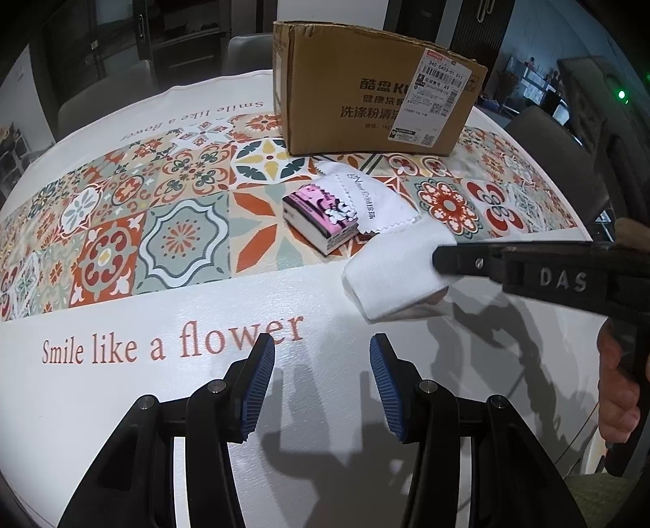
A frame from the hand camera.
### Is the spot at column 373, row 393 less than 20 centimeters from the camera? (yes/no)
yes

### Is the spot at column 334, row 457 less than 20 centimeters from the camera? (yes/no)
yes

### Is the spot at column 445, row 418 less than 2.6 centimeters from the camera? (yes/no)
no

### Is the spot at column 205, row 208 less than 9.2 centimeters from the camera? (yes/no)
no

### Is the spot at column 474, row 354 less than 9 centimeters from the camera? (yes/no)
no

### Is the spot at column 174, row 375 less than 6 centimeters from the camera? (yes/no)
no

